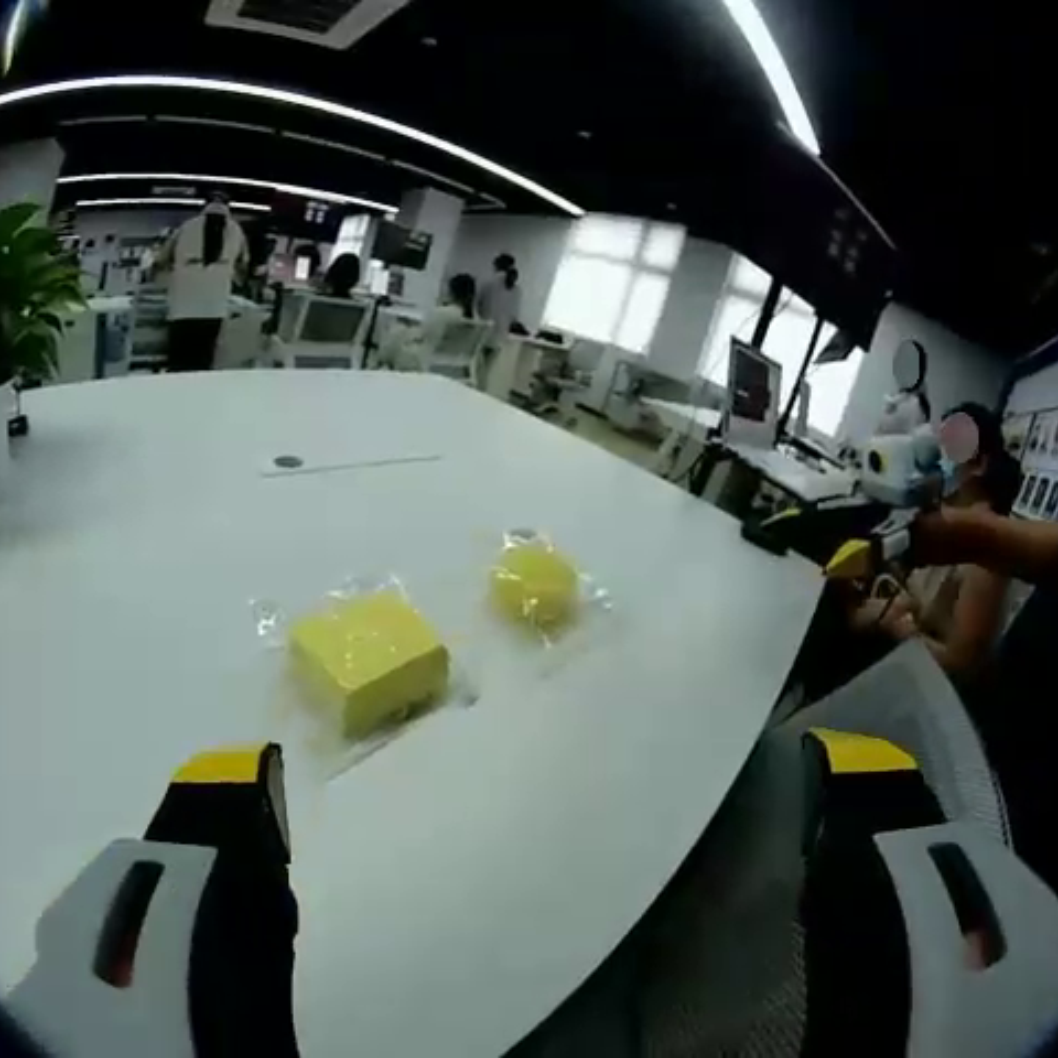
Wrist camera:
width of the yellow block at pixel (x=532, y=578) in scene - 2.9 inches
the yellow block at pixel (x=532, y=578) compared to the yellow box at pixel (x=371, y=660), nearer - the yellow box
